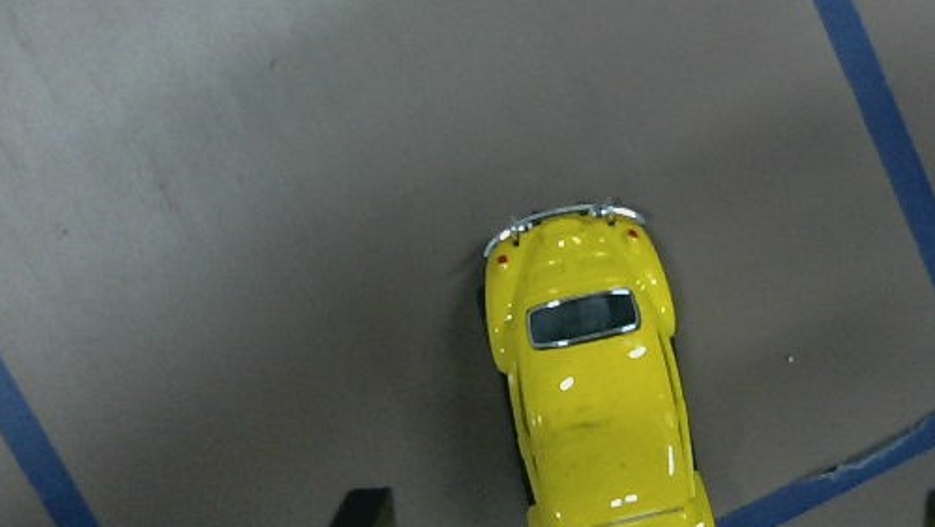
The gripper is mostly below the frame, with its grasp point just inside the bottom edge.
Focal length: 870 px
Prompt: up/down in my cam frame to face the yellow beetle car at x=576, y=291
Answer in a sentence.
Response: In the camera picture, the vertical way to aim at the yellow beetle car is up.

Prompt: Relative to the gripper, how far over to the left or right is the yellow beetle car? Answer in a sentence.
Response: The side-to-side move that centers the gripper on the yellow beetle car is 14 millimeters left.

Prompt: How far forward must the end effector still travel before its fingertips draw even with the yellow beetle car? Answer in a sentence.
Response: The remaining forward travel before the fingers are even with the yellow beetle car is 37 millimeters.

